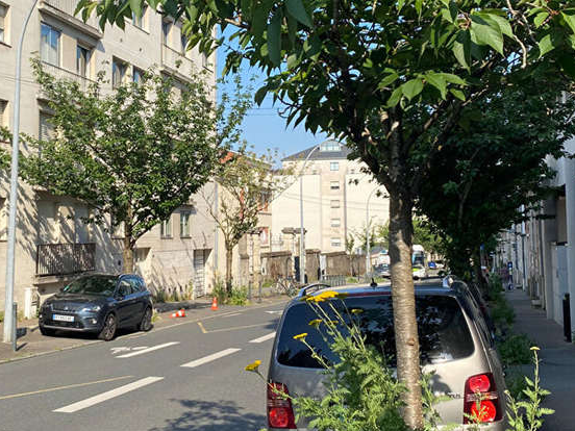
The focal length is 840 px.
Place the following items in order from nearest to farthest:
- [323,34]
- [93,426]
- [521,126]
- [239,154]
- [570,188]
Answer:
[323,34], [93,426], [521,126], [570,188], [239,154]

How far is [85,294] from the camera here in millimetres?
21349

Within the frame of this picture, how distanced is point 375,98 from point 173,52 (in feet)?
119

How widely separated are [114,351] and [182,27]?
1420 cm

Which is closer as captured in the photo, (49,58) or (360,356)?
(360,356)

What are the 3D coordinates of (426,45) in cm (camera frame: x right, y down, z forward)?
(62, -76, 373)

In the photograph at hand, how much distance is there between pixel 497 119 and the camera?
600 inches

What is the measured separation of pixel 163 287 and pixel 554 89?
106 feet

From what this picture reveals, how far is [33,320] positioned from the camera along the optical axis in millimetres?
24835

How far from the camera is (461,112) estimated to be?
186 inches

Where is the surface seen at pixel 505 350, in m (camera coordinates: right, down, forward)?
(3.18, 1.96, 12.67)

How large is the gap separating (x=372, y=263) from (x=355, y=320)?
6631 cm

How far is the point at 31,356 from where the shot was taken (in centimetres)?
1705

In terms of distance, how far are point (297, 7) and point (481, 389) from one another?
3.70 m

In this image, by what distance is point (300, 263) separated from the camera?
173 feet

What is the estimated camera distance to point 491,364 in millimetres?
5924

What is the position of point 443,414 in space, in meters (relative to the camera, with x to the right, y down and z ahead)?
(1.03, 1.32, 5.76)

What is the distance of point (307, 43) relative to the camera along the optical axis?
349 centimetres

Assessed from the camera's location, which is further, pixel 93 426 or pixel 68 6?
pixel 68 6

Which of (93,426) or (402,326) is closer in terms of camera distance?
(402,326)

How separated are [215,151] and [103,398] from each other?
16.7 meters

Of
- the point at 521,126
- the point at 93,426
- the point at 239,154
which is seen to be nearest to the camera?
the point at 93,426

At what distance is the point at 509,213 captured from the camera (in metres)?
17.6
